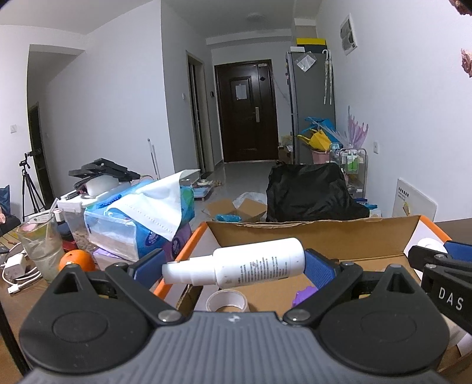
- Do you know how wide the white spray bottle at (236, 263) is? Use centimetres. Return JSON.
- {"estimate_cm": 2.7}
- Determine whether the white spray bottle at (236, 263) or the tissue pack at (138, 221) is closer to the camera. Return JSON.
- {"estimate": "white spray bottle"}
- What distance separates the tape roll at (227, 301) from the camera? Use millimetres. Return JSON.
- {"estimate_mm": 227}
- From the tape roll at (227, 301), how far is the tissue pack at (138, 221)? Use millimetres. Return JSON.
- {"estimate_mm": 133}
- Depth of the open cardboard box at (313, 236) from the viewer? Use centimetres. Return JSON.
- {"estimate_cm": 28.5}
